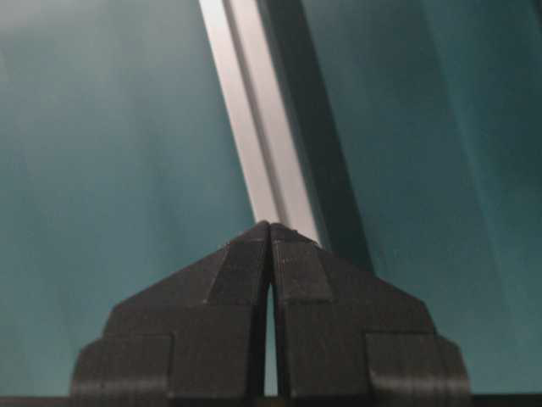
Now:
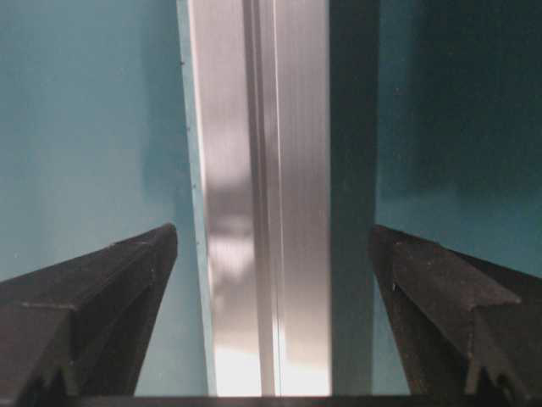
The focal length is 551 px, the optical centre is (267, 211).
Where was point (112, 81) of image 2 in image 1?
[203, 151]
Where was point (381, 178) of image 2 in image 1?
[350, 167]
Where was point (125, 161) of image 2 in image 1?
[214, 190]
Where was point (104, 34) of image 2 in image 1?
[196, 129]
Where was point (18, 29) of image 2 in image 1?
[157, 136]
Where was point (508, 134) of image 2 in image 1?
[413, 127]
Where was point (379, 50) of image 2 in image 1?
[331, 102]
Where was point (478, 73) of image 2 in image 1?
[386, 100]
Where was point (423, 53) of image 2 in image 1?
[353, 99]
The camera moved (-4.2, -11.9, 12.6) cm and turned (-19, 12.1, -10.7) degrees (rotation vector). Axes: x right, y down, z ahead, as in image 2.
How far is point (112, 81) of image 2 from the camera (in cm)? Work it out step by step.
In image 1: (203, 151)
Lens distortion: small
With the camera's turn undone = (203, 151) rotated by (19, -12.1, 10.7) degrees = (100, -82)
Parallax in y = -82 - 81 = -163 px
Pixels from centre = -82 - 211 = -293 px
Depth = (focal length × move down - pixels from centre × move ahead) / parallax = (551 × (-11.9) - (-293) × 12.6) / (-163) = (-6556.9 - (-3691.8)) / (-163) = -2865.1 / (-163) = 17.6 cm
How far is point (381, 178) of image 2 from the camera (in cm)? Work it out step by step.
In image 1: (350, 167)
Lens distortion: small
With the camera's turn undone = (350, 167) rotated by (19, -12.1, 10.7) degrees = (260, -20)
Parallax in y = -20 - 178 = -198 px
Pixels from centre = -20 - 211 = -231 px
Depth = (focal length × move down - pixels from centre × move ahead) / parallax = (551 × (-11.9) - (-231) × 12.6) / (-198) = (-6556.9 - (-2910.6)) / (-198) = -3646.3 / (-198) = 18.4 cm
